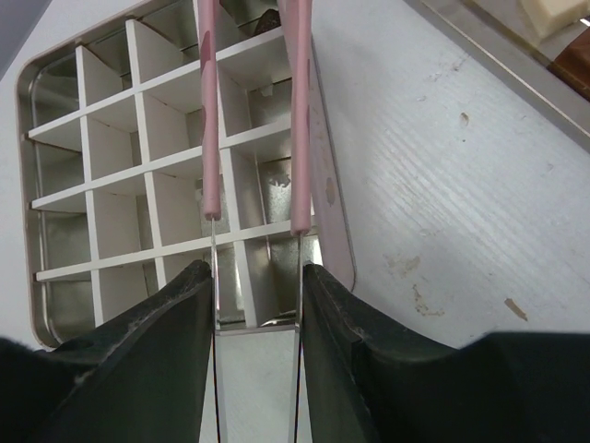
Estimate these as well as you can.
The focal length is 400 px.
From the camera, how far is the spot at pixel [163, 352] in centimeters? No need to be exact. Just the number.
7
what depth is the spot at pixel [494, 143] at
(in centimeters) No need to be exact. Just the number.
21
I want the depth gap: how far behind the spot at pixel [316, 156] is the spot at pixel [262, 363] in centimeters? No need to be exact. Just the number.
5
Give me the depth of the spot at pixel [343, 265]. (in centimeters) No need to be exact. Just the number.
21
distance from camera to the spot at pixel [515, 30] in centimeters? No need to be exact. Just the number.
20
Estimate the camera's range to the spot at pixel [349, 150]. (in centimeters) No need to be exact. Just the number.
23
